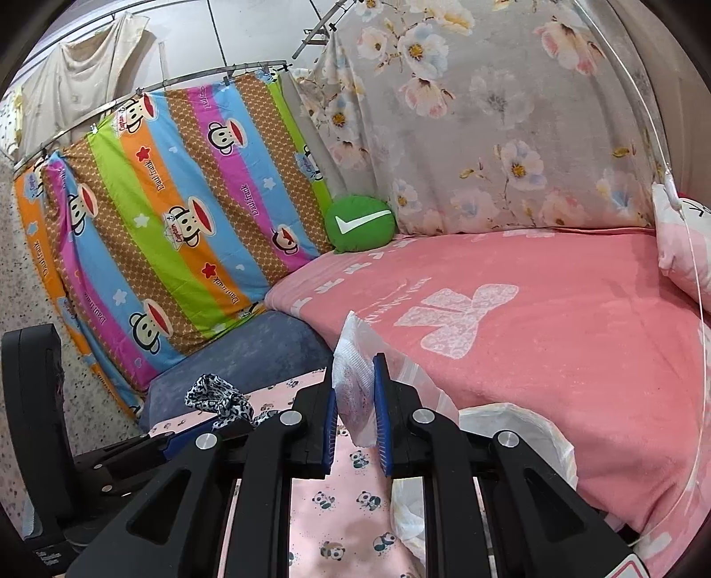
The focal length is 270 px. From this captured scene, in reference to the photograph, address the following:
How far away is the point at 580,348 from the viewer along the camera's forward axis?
0.330 meters

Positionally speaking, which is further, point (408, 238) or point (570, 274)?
point (408, 238)

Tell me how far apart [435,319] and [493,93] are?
712 millimetres

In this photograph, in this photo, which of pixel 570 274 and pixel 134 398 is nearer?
pixel 570 274

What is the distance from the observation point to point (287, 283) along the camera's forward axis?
120.9cm

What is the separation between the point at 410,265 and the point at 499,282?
0.361 meters

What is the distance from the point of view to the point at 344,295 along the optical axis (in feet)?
2.922

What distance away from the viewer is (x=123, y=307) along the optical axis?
79.4cm

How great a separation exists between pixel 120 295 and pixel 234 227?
0.566 m

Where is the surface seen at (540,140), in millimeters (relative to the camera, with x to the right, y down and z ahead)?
(536, -466, 575)

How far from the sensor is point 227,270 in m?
1.070

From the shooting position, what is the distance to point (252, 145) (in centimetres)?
104.9

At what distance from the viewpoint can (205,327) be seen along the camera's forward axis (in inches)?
41.27

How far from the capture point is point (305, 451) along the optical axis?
68 mm

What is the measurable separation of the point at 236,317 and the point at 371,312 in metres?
0.712

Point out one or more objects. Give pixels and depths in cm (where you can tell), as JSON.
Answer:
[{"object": "green round pillow", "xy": [360, 224], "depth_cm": 128.9}, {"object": "see-through wrapper", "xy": [353, 386]}, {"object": "flowered curtain", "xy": [489, 111], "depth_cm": 63.7}, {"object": "striped monkey sheet", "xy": [177, 214], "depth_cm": 88.6}]

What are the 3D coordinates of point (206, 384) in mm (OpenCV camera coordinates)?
(-108, 61, 170)

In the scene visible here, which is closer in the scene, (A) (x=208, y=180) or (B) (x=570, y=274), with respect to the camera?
(B) (x=570, y=274)
